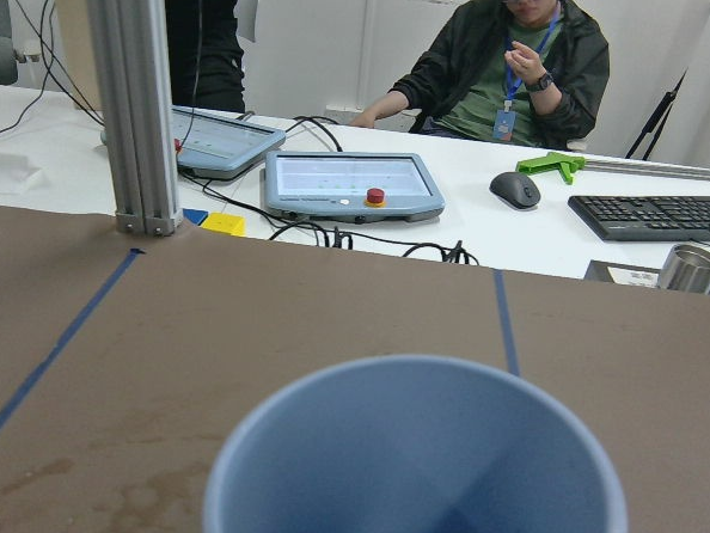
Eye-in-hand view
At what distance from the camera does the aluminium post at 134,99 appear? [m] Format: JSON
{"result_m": 0.538}
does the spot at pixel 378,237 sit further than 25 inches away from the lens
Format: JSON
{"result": true}
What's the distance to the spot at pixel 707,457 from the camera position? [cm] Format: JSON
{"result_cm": 43.6}
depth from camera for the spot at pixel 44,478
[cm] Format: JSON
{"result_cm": 37.2}
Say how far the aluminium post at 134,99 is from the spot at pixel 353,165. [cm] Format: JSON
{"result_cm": 52.5}
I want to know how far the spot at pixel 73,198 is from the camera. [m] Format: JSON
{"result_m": 0.890}
